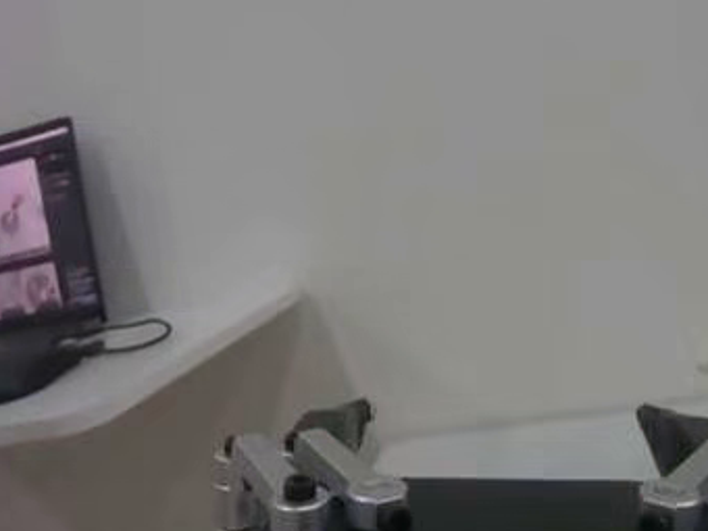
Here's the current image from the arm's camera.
How far from the camera would you say pixel (440, 475) is?
[A] 1249 mm
[B] 716 mm
[C] 2179 mm
[B] 716 mm

Camera-to-pixel (255, 198) range?
[A] 1339 mm
[B] 864 mm
[B] 864 mm

What's the distance from my viewpoint to pixel (51, 67)?
[A] 1521 mm
[B] 951 mm
[B] 951 mm

Find the distance between pixel (363, 277) and the camera.
[A] 81 mm
[B] 823 mm
[C] 381 mm
[D] 176 mm
[B] 823 mm

What's the range from the camera to pixel (540, 444)?
[A] 1444 mm
[B] 708 mm
[B] 708 mm

What's the camera depth reading for pixel (51, 107)?
[A] 474 mm
[B] 963 mm
[B] 963 mm

what is distance of pixel (219, 336) to the camera
[A] 400 mm
[B] 687 mm
[C] 233 mm
[B] 687 mm

